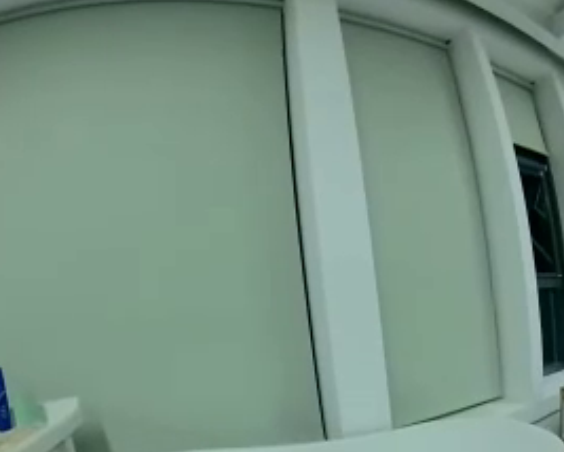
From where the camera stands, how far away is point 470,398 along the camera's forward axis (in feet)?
3.753

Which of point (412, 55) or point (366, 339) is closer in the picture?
point (366, 339)

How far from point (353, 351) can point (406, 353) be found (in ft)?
1.018

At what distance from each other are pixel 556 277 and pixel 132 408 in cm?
235.4

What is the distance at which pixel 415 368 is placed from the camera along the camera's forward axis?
1.160m

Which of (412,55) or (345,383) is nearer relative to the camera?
(345,383)

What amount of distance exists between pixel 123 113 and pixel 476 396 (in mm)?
1977

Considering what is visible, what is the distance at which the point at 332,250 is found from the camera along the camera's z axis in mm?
1163

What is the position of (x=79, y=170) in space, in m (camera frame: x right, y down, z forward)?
(-0.782, -0.250, 1.231)

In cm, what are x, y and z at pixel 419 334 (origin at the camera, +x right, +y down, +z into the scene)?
(58.2, 44.5, 121.6)

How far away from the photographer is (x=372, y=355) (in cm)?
104.0

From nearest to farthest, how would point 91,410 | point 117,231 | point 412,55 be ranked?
point 91,410 < point 117,231 < point 412,55

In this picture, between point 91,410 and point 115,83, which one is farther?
point 115,83

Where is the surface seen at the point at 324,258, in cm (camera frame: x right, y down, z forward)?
(14.9, 11.4, 114.8)

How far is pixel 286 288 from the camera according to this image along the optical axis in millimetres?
1222

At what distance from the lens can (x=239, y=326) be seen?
3.756 feet

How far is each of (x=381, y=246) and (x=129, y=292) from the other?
100.1 cm

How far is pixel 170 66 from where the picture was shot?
141.5cm

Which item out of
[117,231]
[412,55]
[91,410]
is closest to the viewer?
[91,410]

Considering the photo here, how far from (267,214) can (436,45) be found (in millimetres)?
1564

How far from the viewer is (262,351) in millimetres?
1129

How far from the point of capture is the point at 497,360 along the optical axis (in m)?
1.213

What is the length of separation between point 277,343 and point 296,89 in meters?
1.036
